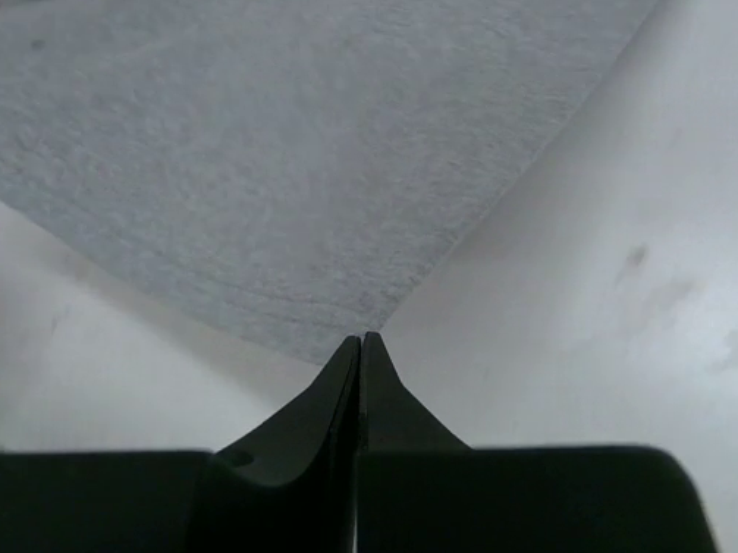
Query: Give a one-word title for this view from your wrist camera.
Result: Cloth
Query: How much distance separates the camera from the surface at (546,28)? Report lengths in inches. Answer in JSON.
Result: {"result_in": 15.5}
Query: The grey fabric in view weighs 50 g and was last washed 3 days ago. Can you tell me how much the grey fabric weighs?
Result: The grey fabric weighs 50 g.
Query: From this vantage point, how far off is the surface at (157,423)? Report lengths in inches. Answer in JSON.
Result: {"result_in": 17.7}
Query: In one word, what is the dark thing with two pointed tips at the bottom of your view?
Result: Gripper
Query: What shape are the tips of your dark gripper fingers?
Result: Pointed, tapering wedges
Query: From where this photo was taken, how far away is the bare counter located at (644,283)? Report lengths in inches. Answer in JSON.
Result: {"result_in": 13.7}
